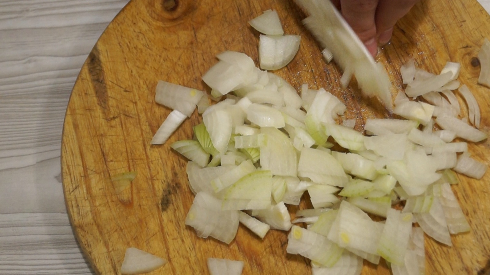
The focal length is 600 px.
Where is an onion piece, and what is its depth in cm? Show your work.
Position in the image: (356, 232)
Edges: (338, 208), (378, 261)
Size in the image = sqrt((378 - 338)^2 + (261 - 208)^2) = 66 px
True size ≈ 3.2 cm
Depth = focal length * true size / size in the image = 600 * 3.2 / 66 = 29.1 cm
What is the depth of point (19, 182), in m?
0.346
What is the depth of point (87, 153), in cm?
31.2
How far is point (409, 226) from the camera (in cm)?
29.8
